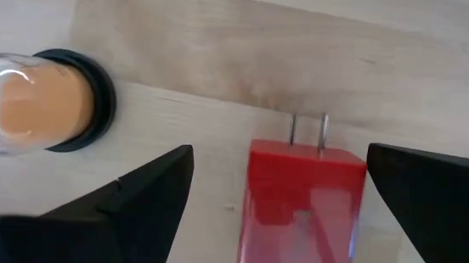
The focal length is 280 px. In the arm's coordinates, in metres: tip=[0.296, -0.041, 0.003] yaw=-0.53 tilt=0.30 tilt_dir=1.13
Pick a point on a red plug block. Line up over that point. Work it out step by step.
Red plug block: pixel (305, 183)
Where the gripper would land: (284, 156)
Offset right in the picture ≈ 0.007 m
Offset up in the picture ≈ -0.008 m
Picture right, in the arm's axes = (cos(yaw), sin(yaw)) = (cos(-0.53), sin(-0.53)) = (0.863, -0.506)
Picture up, in the arm's axes = (-sin(yaw), cos(yaw)) = (0.506, 0.863)
Move = offset right × picture right + offset up × picture up = 0.007 × (0.863, -0.506) + (-0.008) × (0.506, 0.863) = (0.002, -0.010) m
Target = tip + move = (0.296, -0.041) + (0.002, -0.010) = (0.298, -0.051) m
Distance to move = √(0.002² + (-0.010)²) = 0.010 m
Lined up already (within 0.02 m)? 0.010 < 0.02, so yes
